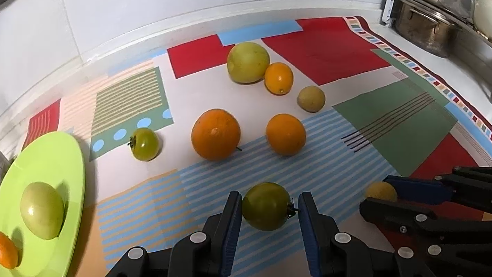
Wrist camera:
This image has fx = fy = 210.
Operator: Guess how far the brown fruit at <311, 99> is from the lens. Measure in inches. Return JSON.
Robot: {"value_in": 8.2}
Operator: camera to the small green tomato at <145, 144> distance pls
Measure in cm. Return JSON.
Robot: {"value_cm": 16.0}
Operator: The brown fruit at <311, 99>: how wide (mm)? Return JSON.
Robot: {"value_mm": 29}
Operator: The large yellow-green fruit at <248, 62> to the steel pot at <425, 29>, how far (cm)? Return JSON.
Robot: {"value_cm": 49.3}
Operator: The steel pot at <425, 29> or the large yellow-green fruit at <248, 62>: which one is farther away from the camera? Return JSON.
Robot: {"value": "steel pot"}
